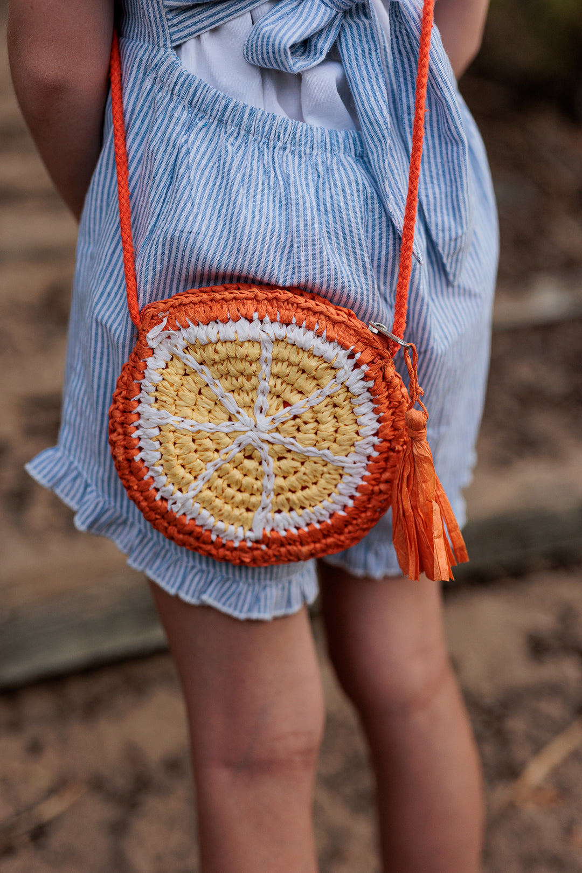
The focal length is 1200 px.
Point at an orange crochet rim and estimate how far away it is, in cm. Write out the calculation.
Position in the image: (282, 315)
Edge pixels: (122, 373), (397, 464)
Size in the image = √((397 − 122)² + (464 − 373)²) = 290 px
Real size ≈ 14.9 cm
Distance = focal length × real size ÷ size in the image = 1200 × 14.9 ÷ 290 = 61.7 cm
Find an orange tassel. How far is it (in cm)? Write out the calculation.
Position in the image: (421, 504)
Edge pixels: (406, 350), (432, 579)
Size in the image = √((432 − 406)² + (579 − 350)²) = 230 px
Real size ≈ 12.1 cm
Distance = focal length × real size ÷ size in the image = 1200 × 12.1 ÷ 230 = 63.1 cm
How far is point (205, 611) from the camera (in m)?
0.654
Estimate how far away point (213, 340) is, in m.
0.599
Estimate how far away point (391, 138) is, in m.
0.609
